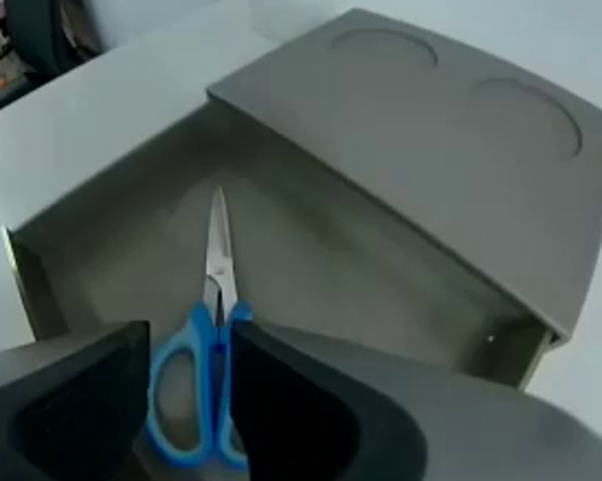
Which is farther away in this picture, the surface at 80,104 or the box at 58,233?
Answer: The surface at 80,104
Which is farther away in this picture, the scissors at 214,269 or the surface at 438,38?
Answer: The surface at 438,38
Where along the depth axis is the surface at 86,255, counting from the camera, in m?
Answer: Around 0.189 meters
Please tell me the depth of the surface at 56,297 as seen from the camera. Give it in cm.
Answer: Around 17.4 centimeters
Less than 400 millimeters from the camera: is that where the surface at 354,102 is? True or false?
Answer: True
